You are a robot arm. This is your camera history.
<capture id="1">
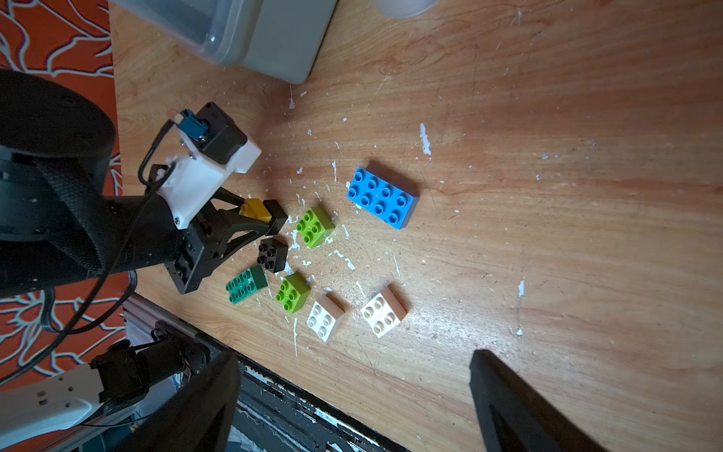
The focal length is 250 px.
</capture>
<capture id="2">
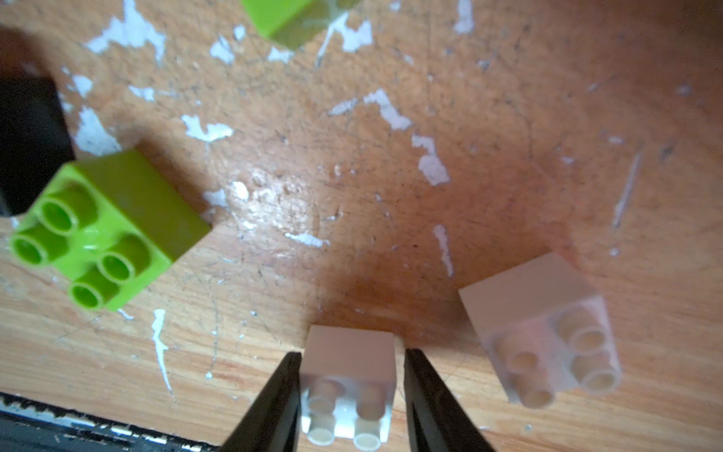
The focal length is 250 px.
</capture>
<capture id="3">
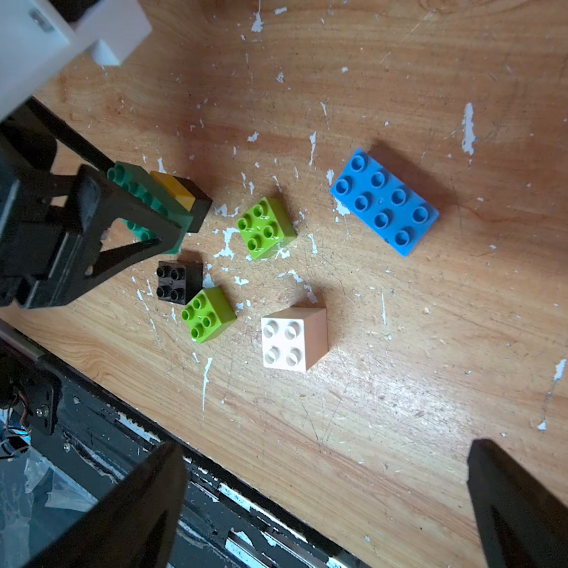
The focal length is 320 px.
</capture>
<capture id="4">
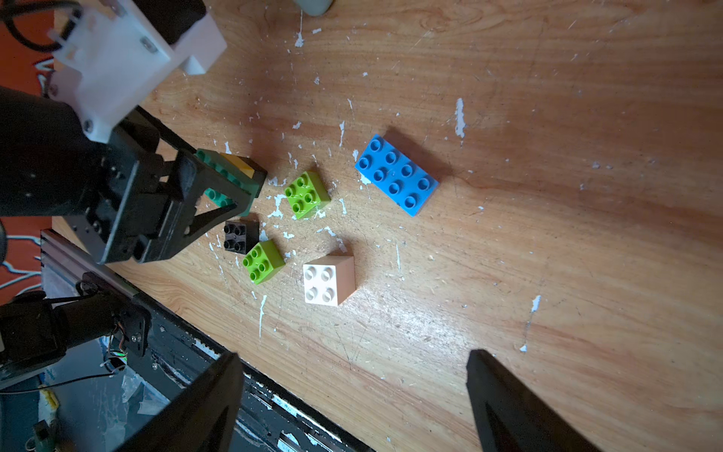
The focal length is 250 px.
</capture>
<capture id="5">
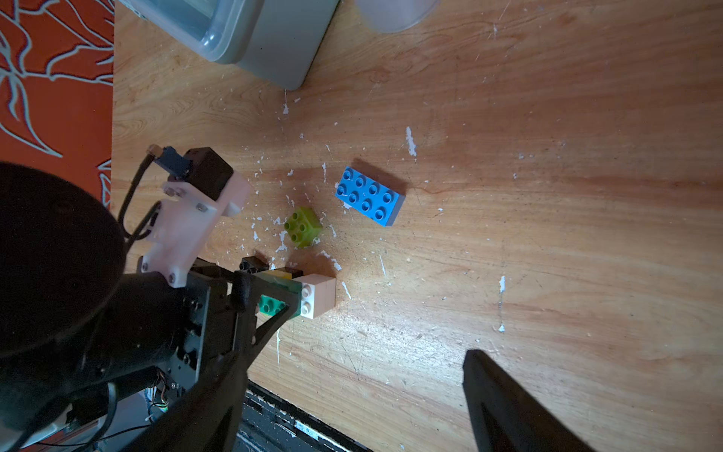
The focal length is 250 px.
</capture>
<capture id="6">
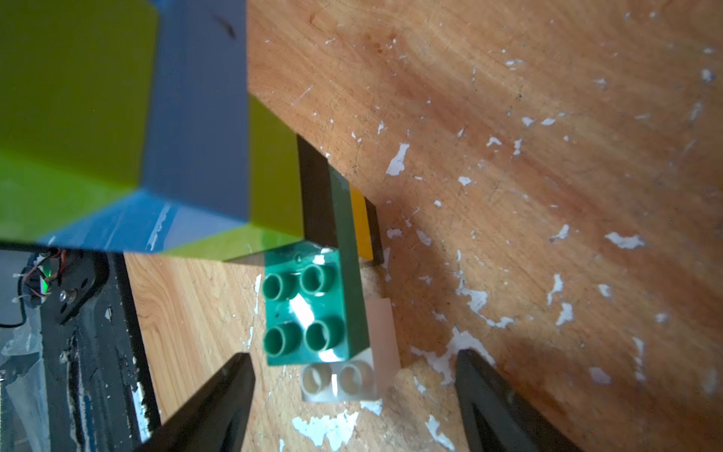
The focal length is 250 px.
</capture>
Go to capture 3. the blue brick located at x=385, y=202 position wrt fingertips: Right 3.5 cm, up 4.0 cm and forward 12.9 cm.
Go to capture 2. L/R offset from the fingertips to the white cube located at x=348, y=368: Left 0.2 cm.
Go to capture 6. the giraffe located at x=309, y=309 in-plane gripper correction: Left 1.5 cm and up 2.7 cm.
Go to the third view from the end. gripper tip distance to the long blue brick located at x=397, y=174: 13.8 cm.
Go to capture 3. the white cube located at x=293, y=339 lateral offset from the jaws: Left 2.2 cm.
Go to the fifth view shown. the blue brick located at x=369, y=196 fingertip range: 16.4 cm.
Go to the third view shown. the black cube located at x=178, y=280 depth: 27.3 cm.
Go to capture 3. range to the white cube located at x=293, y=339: 20.1 cm.
